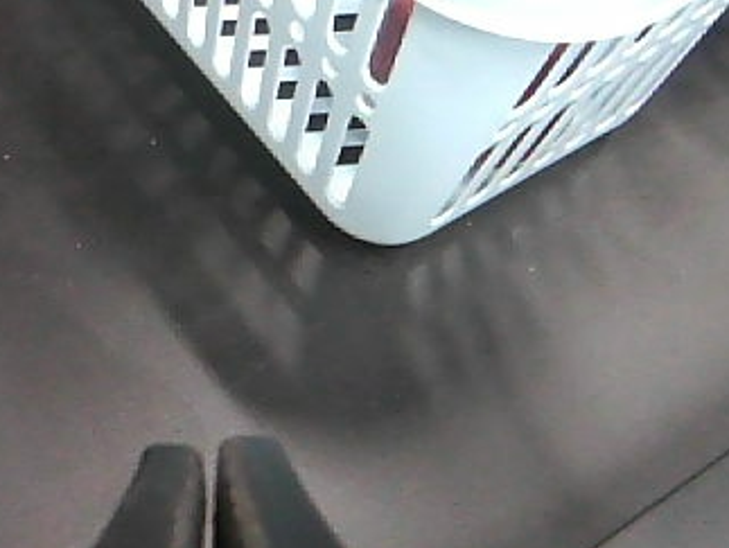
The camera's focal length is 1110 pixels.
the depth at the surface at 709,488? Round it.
That's 37 centimeters.
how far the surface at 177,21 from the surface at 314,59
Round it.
Looks like 9 centimeters.
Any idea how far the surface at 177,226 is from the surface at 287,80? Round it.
Around 6 centimeters, point to point.
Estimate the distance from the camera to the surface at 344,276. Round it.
About 39 centimeters from the camera.
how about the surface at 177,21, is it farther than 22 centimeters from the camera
yes
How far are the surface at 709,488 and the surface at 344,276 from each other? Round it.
About 13 centimeters.
